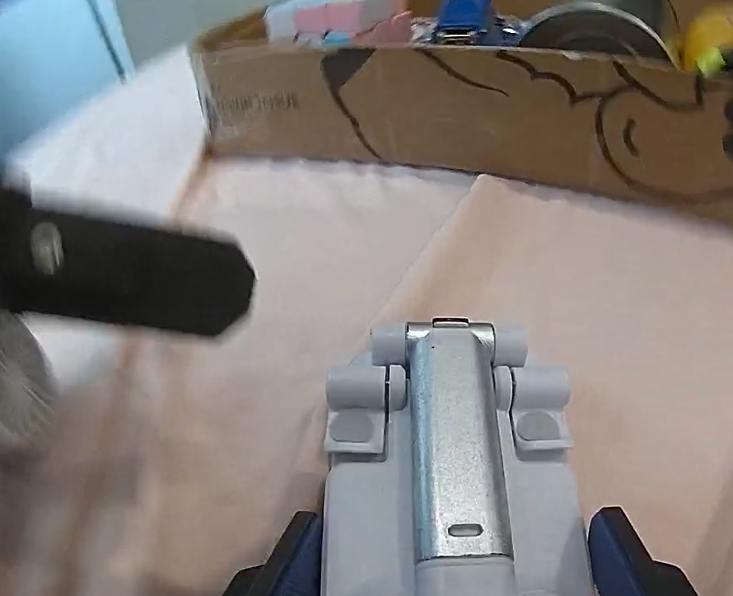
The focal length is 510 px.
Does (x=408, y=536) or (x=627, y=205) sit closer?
(x=408, y=536)

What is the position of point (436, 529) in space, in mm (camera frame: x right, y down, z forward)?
(14, 48, 98)

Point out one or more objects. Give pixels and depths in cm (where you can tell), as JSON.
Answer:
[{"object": "grey folding phone stand", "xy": [458, 539], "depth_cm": 9.6}, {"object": "white hand fan", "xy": [7, 382]}]

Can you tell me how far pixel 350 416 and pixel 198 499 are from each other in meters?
0.057

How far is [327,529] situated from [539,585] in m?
0.049

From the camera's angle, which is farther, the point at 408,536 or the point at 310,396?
the point at 310,396

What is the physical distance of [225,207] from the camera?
0.265m

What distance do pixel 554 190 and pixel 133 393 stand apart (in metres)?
0.192

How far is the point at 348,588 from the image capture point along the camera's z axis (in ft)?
0.313

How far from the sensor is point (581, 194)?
0.681ft

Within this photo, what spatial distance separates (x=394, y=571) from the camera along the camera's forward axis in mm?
98

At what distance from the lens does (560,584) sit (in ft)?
0.296

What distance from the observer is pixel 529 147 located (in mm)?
210

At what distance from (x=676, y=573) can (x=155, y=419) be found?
16.4 centimetres

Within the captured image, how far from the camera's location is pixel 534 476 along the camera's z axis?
110 millimetres

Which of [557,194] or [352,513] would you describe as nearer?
[352,513]

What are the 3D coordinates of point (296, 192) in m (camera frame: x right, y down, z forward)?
(-0.037, -0.054, 0.257)

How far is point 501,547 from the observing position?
0.093 m
